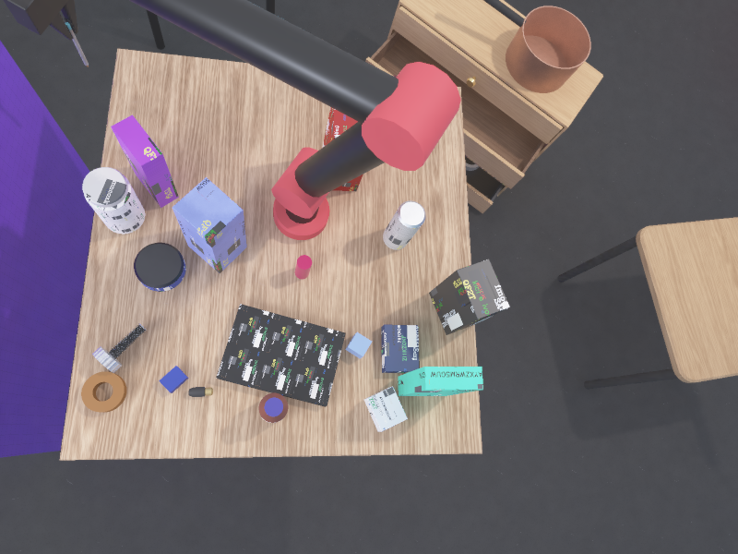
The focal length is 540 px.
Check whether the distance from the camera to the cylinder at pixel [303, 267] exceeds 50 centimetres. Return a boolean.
True
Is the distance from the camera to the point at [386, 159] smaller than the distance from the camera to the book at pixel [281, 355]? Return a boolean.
True
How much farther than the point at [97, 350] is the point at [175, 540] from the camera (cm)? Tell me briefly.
59.6 centimetres, approximately.
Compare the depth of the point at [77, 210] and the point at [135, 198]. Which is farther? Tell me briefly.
The point at [77, 210], I'd say.
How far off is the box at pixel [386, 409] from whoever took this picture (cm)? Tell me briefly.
96.6 centimetres from the camera.
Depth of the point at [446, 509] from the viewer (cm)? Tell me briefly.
Maybe 165.1 centimetres.
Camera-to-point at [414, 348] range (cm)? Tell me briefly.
101.0 centimetres from the camera.
